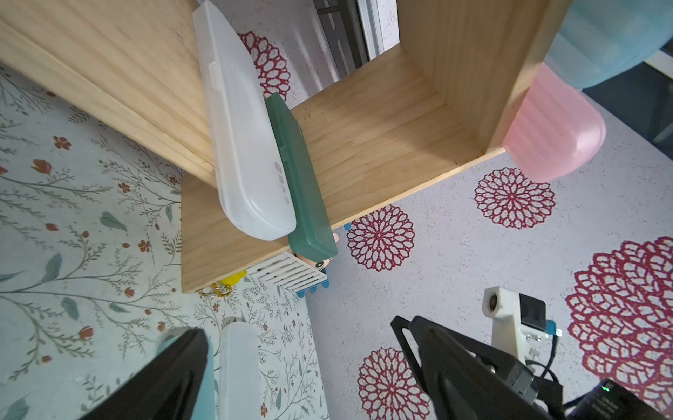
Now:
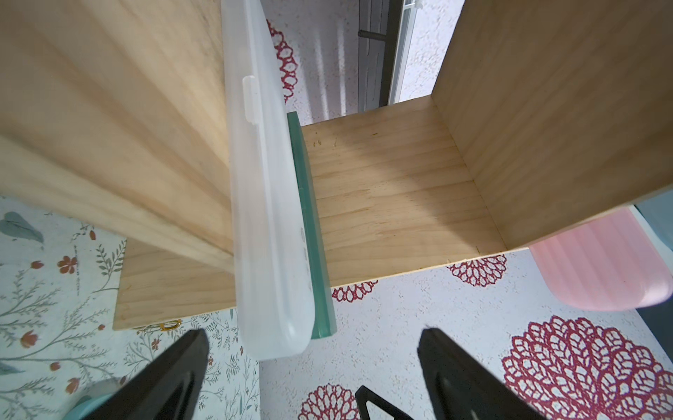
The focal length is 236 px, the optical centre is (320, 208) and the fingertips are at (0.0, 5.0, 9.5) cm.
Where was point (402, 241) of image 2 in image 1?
[387, 173]
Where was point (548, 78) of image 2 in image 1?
out of view
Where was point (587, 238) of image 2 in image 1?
[531, 113]
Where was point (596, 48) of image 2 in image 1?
out of view
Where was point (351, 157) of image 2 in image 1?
[336, 118]
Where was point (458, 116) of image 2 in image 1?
[420, 52]
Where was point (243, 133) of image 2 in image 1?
[212, 97]
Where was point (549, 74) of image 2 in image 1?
out of view
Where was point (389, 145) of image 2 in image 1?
[367, 99]
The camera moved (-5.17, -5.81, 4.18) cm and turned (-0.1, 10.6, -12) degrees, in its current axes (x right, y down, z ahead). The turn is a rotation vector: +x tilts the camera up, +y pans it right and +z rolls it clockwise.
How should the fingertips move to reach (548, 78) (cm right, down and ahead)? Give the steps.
Same point in image 1: out of view, so can't triangulate
Estimated depth ≈ 15.3 cm
Right of the camera ≈ 14.9 cm
Down from the camera ≈ -7.9 cm
From the fingertips = (right, down, depth) - fingertips = (14.9, -7.9, 15.3) - (0.0, 5.0, 9.5) = (14.9, -12.9, 5.8) cm
Between the fingers? no
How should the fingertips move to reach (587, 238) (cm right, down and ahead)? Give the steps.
Same point in image 1: (531, 113)
Lens distortion: small
With the camera's turn undone = (531, 113) rotated by (0.1, -10.6, 12) degrees = (476, 161)
Disparity in x = 476 - 587 = -111 px
Pixels from centre = 476 - 320 = 156 px
Depth = (focal length * move right - pixels from centre * move ahead) / disparity = (236 * (-5.17) - 156 * 4.18) / (-111) = (-1220.12 - 652.08) / (-111) = -1872.2 / (-111) = 16.9 cm
Right of the camera ≈ 19.2 cm
Down from the camera ≈ 2.0 cm
From the fingertips = (right, down, depth) - fingertips = (19.2, 2.0, 16.9) - (0.0, 5.0, 9.5) = (19.2, -3.0, 7.4) cm
Between the fingers? no
